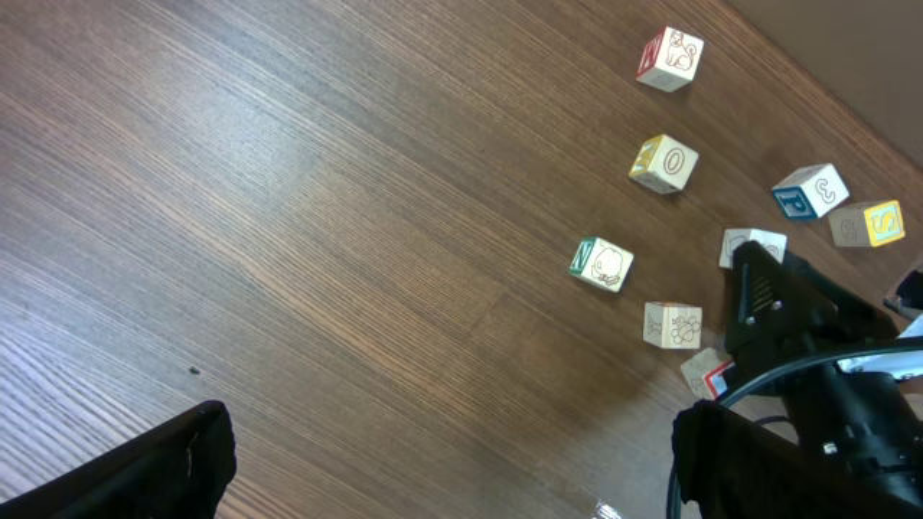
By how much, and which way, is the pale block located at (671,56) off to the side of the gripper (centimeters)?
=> 14.7 cm to the right
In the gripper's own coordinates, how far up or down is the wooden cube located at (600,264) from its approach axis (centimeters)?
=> 7.5 cm down
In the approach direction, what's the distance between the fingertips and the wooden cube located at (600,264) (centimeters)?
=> around 22.3 cm
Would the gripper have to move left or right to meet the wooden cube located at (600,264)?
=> right
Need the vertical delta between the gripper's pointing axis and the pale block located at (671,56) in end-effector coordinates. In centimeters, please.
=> 5.7 cm up
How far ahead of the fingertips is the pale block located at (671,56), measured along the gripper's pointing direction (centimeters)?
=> around 28.8 cm
